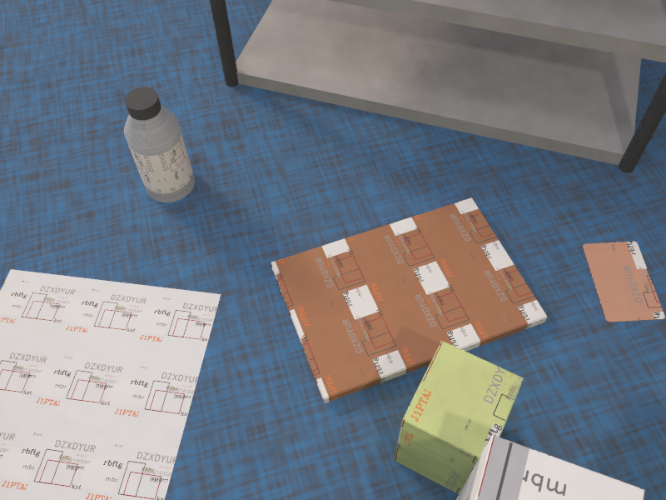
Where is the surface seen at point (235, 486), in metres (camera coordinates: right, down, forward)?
(-0.078, 0.188, 0.527)

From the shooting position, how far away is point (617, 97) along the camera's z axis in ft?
2.429

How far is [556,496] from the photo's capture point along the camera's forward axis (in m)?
0.366

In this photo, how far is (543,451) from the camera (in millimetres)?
539

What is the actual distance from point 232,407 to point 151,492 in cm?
9.0

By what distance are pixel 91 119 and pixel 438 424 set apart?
0.535 metres

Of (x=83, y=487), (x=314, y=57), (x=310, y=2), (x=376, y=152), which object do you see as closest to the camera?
(x=83, y=487)

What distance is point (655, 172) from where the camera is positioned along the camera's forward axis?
2.299 feet

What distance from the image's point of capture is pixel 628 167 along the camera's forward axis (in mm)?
695

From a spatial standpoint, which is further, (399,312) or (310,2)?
(310,2)

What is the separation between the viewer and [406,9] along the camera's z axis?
24.97 inches

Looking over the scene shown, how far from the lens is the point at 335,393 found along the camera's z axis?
0.559 m

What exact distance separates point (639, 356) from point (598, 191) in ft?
0.611

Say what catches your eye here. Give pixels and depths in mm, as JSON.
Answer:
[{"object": "bottle", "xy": [157, 147], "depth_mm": 622}, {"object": "book", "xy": [403, 297], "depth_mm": 609}]

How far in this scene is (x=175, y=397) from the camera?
569 mm

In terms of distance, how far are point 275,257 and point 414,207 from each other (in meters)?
0.152

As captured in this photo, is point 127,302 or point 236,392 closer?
point 236,392

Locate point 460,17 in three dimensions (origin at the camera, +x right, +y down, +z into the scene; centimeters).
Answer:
(12.0, -21.8, 62.3)
